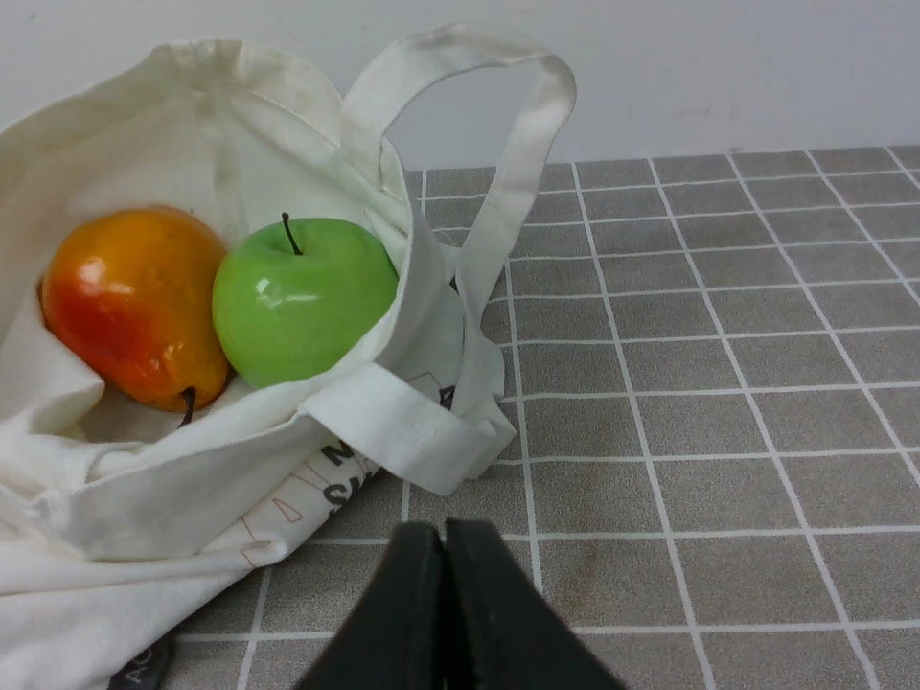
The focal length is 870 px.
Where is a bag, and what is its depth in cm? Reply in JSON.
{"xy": [70, 497], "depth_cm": 24.8}
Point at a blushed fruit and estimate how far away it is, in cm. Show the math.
Pixel: (133, 303)
Endpoints: (74, 230), (232, 372)
Span in pixels = √((232 - 74)² + (372 - 230)²) = 212 px
Physical span ≈ 8.7 cm
Depth = focal length × physical span / span in pixels = 870 × 8.7 / 212 = 35.7 cm
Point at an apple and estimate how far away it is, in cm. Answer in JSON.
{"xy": [302, 296], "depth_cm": 32.5}
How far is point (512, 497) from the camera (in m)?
0.330
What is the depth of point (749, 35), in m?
0.507
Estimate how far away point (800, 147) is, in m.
0.558
